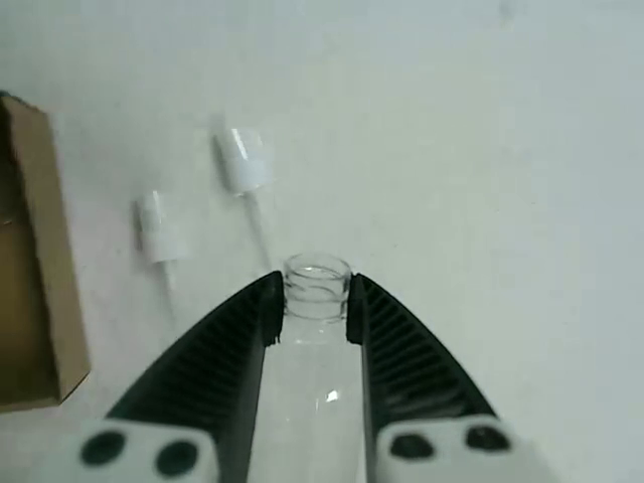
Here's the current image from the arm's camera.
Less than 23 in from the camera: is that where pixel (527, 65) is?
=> yes
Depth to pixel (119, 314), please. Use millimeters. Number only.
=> 271
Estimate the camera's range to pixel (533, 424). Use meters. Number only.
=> 0.315
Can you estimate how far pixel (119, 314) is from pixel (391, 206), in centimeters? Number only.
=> 18.1
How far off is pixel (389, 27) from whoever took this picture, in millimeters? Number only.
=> 300
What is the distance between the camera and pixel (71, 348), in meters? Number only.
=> 0.248
